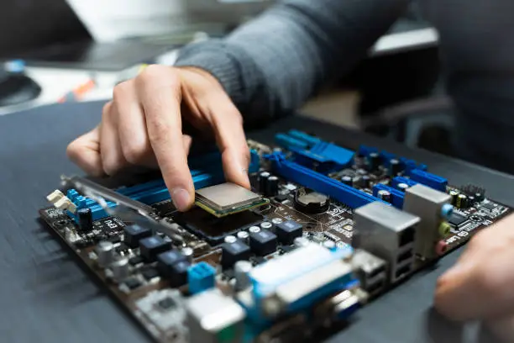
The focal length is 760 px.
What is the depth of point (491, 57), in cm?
62.5
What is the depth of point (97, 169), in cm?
50.4
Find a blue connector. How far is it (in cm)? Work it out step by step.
Position in the image: (319, 182)
Opposite edges: (264, 157), (387, 203)
Size in pixels = √((387 - 264)² + (203 - 157)²) = 131 px
Physical size ≈ 8.2 cm
Depth = focal length · physical size / size in pixels = 760 · 8.2 / 131 = 47.6 cm
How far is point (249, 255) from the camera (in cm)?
40.2
